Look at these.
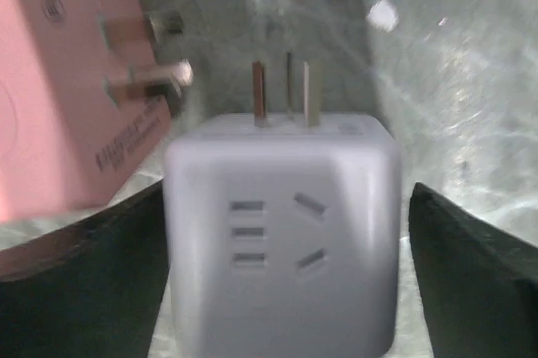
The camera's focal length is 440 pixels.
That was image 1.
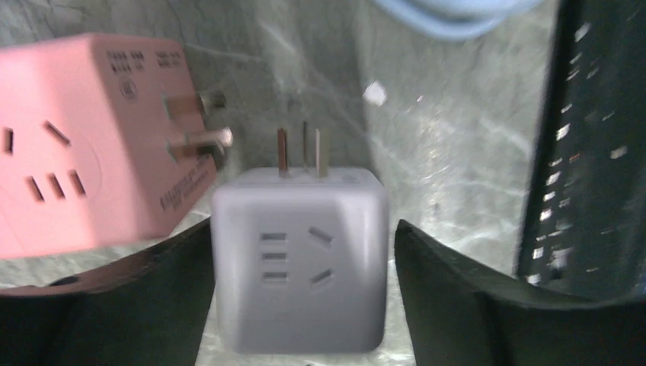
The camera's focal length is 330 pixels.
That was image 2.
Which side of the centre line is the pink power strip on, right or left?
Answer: Left.
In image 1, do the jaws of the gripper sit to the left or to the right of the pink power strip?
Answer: Right.
